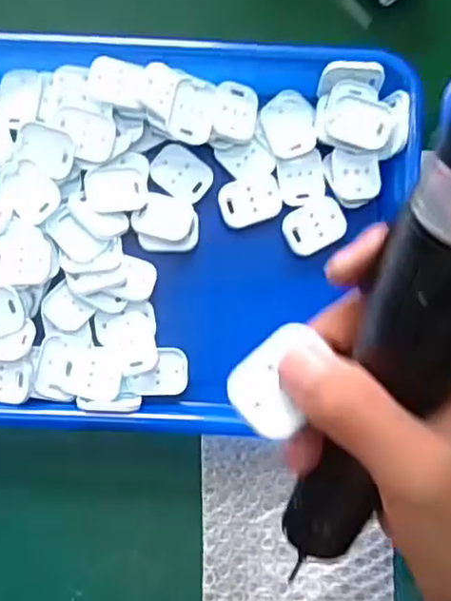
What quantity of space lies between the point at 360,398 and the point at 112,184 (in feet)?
0.862

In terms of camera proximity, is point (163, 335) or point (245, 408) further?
point (163, 335)

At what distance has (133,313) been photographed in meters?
0.417

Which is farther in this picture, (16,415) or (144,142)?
(144,142)

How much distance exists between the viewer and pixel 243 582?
0.401 metres

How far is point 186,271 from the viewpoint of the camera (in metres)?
0.439

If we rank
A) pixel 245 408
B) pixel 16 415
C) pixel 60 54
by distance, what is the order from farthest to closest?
pixel 60 54, pixel 16 415, pixel 245 408

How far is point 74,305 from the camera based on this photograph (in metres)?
0.410

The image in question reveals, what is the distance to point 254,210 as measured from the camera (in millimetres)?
439

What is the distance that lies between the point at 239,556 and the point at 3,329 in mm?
211

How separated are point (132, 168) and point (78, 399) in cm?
15.5

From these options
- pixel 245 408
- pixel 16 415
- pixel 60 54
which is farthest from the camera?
pixel 60 54

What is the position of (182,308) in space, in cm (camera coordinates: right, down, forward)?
(-3.1, 0.7, 43.7)

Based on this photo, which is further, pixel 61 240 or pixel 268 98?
pixel 268 98

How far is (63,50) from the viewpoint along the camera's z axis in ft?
1.403

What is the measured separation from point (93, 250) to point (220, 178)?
9.8 centimetres

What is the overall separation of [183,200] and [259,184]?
51mm

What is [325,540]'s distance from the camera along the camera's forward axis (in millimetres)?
286

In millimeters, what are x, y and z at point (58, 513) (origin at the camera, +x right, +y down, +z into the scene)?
(-115, 146, 418)

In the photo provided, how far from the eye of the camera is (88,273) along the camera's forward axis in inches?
16.17

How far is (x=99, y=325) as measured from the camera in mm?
414

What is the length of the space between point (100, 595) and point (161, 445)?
108 mm

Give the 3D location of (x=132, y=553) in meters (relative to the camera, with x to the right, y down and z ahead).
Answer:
(-0.062, 0.169, 0.407)
